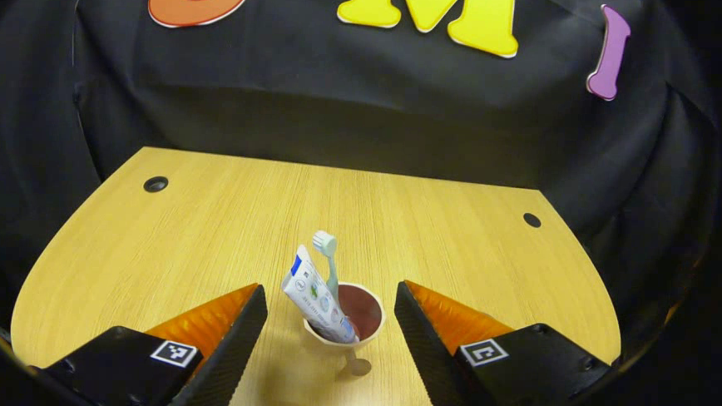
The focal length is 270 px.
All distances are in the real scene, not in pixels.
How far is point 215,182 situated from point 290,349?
0.38m

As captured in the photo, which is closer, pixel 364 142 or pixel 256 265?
pixel 256 265

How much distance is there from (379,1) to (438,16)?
11.0 centimetres

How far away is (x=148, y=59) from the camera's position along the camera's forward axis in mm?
341

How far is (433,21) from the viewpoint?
35.5 centimetres

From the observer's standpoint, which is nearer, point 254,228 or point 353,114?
point 254,228

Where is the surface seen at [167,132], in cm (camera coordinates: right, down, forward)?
(-44.3, -17.5, 47.3)

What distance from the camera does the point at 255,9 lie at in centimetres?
33.0

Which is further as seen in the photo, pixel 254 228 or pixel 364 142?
pixel 364 142

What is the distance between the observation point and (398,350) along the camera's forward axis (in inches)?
11.07

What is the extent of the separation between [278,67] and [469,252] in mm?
513

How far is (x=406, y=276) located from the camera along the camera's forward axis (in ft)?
1.25

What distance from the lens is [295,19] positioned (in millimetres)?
354

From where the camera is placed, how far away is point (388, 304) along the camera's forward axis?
33.6 centimetres

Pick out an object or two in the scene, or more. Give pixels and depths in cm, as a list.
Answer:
- toothpaste [315, 294]: 19.4 cm
- cup [367, 317]: 24.7 cm

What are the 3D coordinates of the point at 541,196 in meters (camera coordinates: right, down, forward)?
(0.525, -0.006, 0.646)

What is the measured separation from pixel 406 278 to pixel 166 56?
648 mm

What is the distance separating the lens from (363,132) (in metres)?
0.52
